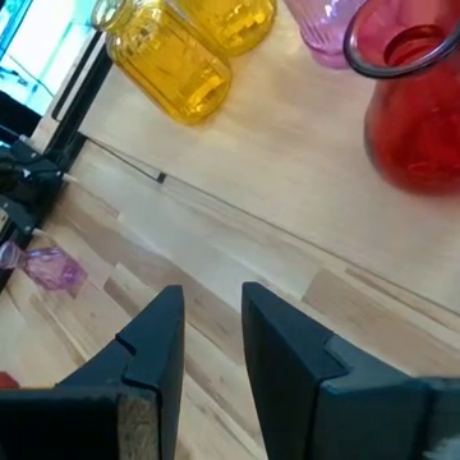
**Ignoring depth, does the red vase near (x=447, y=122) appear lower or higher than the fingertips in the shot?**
higher

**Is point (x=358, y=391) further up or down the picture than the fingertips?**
down

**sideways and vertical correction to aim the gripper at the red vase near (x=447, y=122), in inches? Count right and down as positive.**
[4.0, -1.5]

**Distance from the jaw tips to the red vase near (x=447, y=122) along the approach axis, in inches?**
3.0

